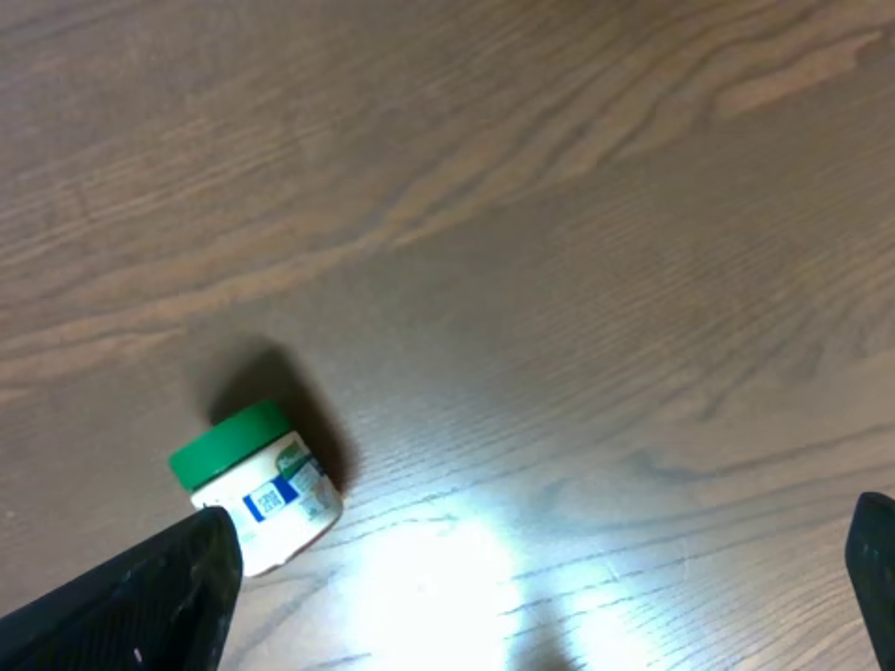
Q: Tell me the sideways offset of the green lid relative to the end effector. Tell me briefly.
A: From here, 0.168 m to the left.
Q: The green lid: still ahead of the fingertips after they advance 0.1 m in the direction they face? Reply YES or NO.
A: YES
